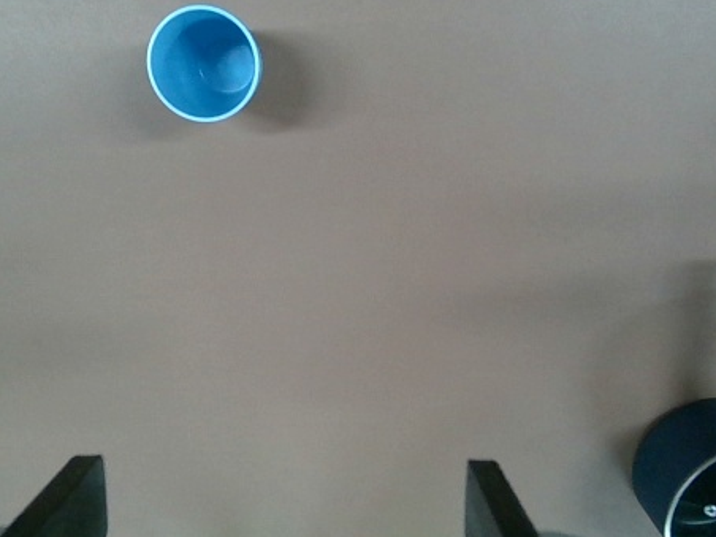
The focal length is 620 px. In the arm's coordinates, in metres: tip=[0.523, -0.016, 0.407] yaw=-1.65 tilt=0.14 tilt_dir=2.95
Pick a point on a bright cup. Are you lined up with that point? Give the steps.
Bright cup: pixel (203, 59)
Spot straight below the gripper: (321, 202)
Offset right in the image ~ -0.098 m
Offset up in the image ~ 0.128 m
Image right, in the arm's axes = (cos(yaw), sin(yaw)) = (cos(-1.65), sin(-1.65)) = (-0.079, -0.997)
Image up, in the arm's axes = (-sin(yaw), cos(yaw)) = (0.997, -0.079)
Move = offset right * image right + offset up * image up = -0.098 * (-0.079, -0.997) + 0.128 * (0.997, -0.079) = (0.135, 0.088) m
New position = tip + move = (0.523, -0.016) + (0.135, 0.088) = (0.658, 0.072) m
Distance to move = sqrt(0.135**2 + 0.088**2) = 0.161 m
Lined up (within 0.02 m)? 0.161 >= 0.02, so no
